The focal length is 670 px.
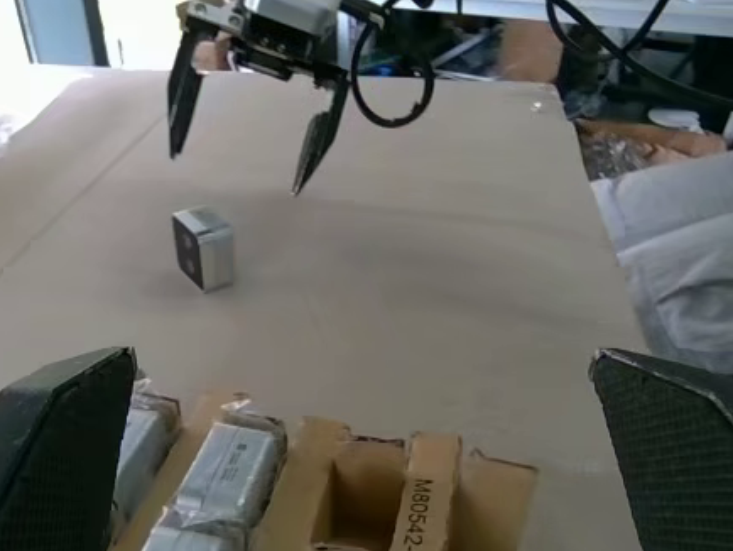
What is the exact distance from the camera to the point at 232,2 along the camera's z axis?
404mm

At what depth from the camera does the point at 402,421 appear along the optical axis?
0.302 meters

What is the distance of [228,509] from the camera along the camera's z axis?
19.9cm

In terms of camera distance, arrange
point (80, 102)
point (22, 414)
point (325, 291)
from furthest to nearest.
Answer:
1. point (80, 102)
2. point (325, 291)
3. point (22, 414)

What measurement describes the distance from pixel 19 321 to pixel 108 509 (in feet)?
1.013

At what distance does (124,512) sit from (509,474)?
0.418 ft

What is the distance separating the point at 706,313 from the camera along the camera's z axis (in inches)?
33.11

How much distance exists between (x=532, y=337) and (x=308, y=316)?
4.73 inches

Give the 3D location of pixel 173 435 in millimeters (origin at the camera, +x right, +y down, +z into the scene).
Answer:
(-72, 60, 238)

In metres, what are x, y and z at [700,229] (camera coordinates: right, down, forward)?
(0.424, -0.058, 0.896)

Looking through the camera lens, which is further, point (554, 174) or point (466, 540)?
point (554, 174)

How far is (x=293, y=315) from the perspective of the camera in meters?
0.367

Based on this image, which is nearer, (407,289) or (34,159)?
(407,289)

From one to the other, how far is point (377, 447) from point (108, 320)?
0.197 meters

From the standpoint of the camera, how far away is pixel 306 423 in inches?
9.70

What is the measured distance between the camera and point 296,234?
0.439 metres

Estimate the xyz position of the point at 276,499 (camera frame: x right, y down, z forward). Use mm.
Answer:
(-30, 75, 215)

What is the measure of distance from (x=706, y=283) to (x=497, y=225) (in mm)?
505

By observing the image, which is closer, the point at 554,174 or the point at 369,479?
the point at 369,479

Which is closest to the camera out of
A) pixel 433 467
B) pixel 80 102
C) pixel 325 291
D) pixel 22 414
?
pixel 22 414

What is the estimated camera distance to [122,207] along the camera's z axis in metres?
0.467

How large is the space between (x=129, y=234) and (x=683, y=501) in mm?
411

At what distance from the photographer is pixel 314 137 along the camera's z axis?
422mm
